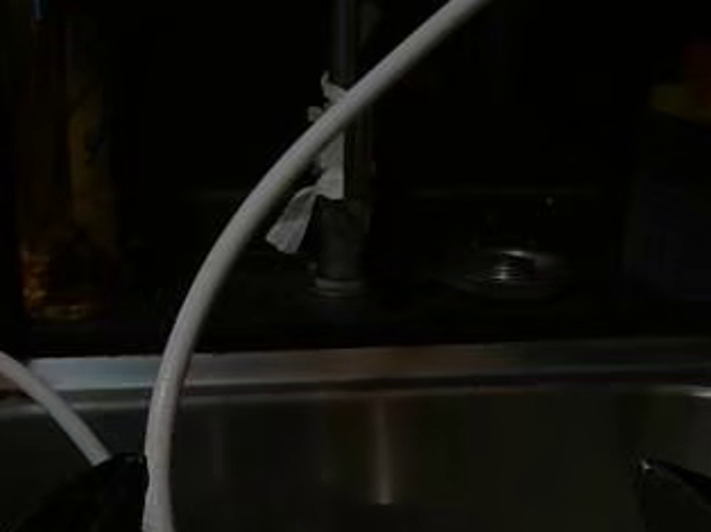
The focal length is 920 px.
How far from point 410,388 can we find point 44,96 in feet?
0.793

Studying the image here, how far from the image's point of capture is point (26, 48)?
0.456m

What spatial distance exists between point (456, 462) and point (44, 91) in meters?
0.289

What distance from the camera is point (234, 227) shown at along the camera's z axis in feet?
1.262

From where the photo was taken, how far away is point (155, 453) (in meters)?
0.345

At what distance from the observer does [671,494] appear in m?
0.101

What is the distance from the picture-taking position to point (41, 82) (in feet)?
1.518

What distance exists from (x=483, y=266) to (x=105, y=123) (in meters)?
0.236

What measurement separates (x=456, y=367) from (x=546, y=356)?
0.176 ft

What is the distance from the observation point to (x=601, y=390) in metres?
0.494

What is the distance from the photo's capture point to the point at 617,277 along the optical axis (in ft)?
1.889

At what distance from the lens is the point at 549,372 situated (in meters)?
0.501

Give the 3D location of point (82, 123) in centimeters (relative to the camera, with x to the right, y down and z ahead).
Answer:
(-14.4, -7.4, 48.2)

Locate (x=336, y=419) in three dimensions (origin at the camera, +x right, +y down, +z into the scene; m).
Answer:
(-0.011, 0.082, 0.481)

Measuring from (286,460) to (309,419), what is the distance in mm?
25

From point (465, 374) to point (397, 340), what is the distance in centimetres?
4.2

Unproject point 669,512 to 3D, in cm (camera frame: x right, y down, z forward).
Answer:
(3.5, 2.8, 10.2)

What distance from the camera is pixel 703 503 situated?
0.309 ft
